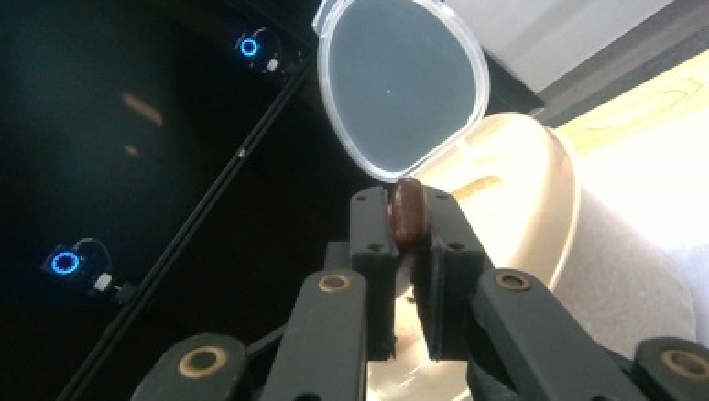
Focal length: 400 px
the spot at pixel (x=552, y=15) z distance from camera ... 1.657 m.
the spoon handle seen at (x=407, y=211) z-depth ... 0.091 m.
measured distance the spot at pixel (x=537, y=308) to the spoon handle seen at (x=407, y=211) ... 0.036 m.
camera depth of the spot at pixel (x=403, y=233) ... 0.089 m.
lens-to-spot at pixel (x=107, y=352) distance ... 1.041 m.
